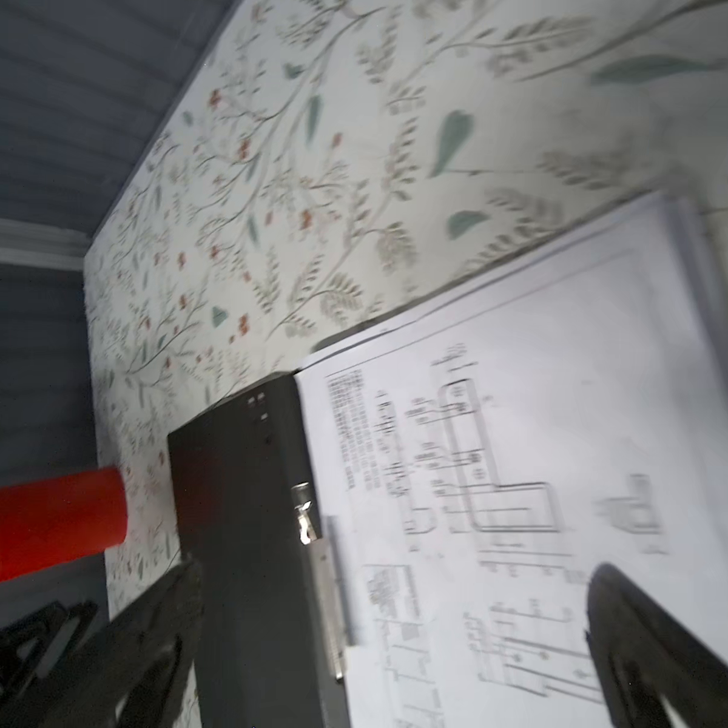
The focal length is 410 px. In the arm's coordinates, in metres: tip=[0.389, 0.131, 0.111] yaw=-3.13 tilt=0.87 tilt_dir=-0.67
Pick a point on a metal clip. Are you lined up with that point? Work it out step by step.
Metal clip: pixel (323, 568)
Where the gripper would land if lowered straight down: (551, 494)
Offset right in the picture ≈ -0.148 m
Offset up in the picture ≈ -0.070 m
Picture right, in the arm's axes = (cos(yaw), sin(yaw)) = (cos(-3.13), sin(-3.13)) = (-1.000, -0.012)
Picture up, in the arm's axes = (-sin(yaw), cos(yaw)) = (0.012, -1.000)
Move = offset right × picture right + offset up × picture up = -0.148 × (-1.000, -0.012) + (-0.070) × (0.012, -1.000) = (0.147, 0.072) m
Goal = tip + move = (0.389, 0.131) + (0.147, 0.072) = (0.536, 0.203) m
Length of the move = √(0.147² + 0.072²) = 0.164 m
Lined up (within 0.02 m)? 0.164 ≥ 0.02, so no
